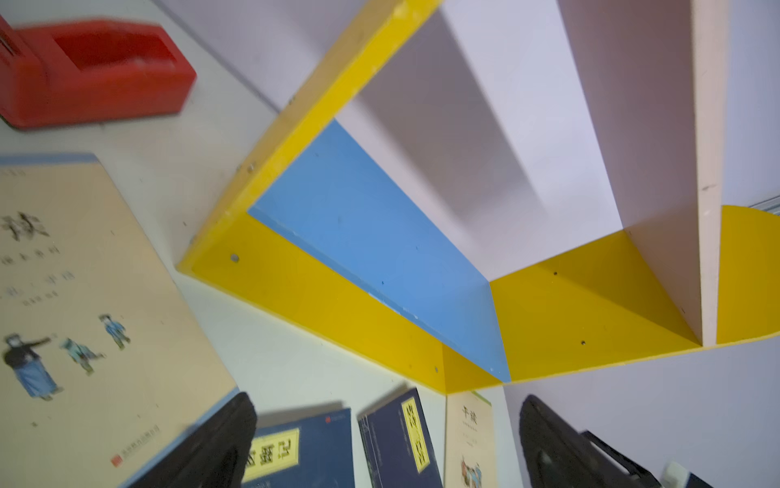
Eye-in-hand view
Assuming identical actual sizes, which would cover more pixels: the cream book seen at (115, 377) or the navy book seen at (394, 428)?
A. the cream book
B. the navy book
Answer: A.
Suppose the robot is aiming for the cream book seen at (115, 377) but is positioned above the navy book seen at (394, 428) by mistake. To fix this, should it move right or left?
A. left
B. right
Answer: A.
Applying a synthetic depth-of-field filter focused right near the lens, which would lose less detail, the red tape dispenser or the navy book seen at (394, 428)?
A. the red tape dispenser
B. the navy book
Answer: A.
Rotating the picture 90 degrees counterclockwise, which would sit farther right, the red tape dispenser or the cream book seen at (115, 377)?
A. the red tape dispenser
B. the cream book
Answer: B.
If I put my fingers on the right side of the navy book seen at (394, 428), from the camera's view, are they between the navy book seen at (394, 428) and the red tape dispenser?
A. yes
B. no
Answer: B.
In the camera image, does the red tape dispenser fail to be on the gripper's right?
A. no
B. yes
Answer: B.
